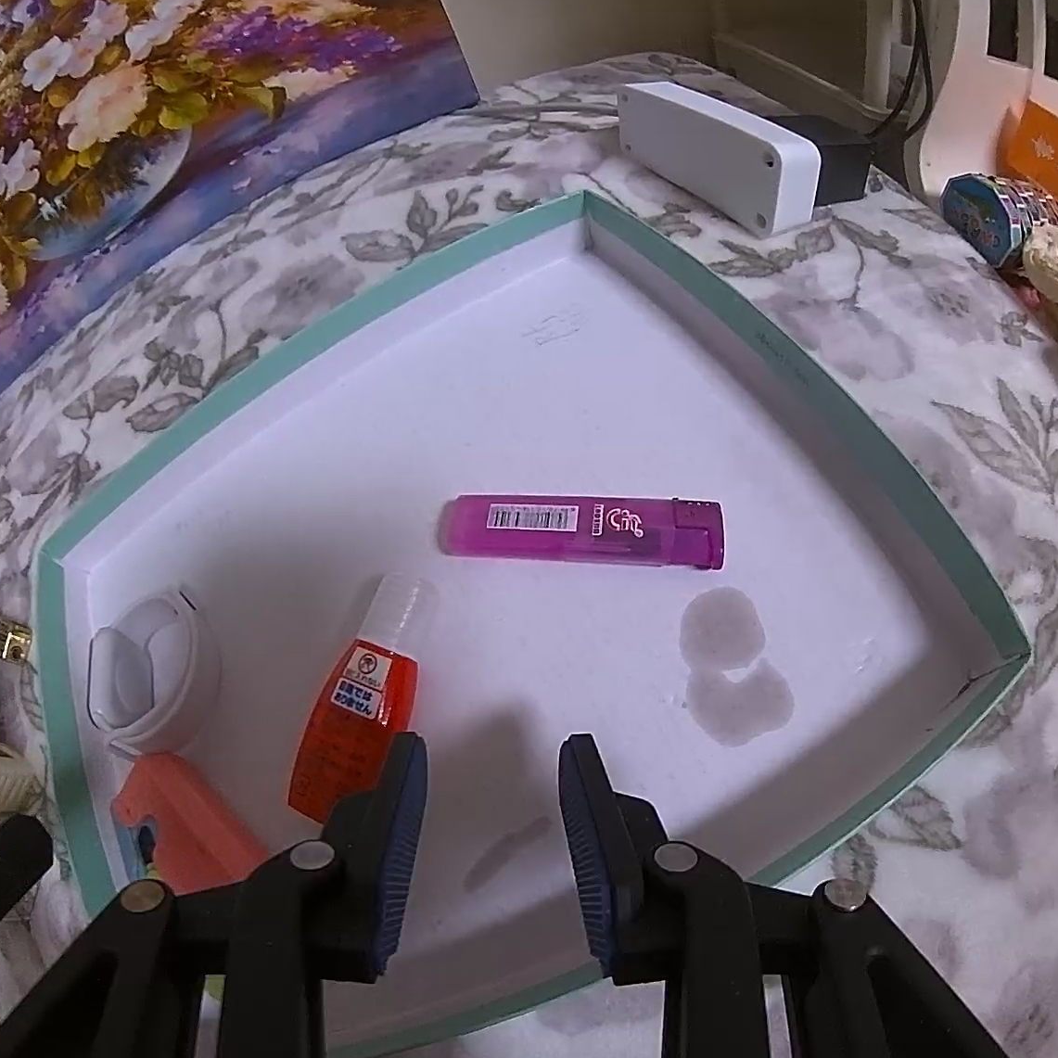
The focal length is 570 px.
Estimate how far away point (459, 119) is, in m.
0.294
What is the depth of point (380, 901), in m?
0.073
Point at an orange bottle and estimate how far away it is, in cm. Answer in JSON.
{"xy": [364, 705], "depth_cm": 14.6}
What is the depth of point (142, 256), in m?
0.325
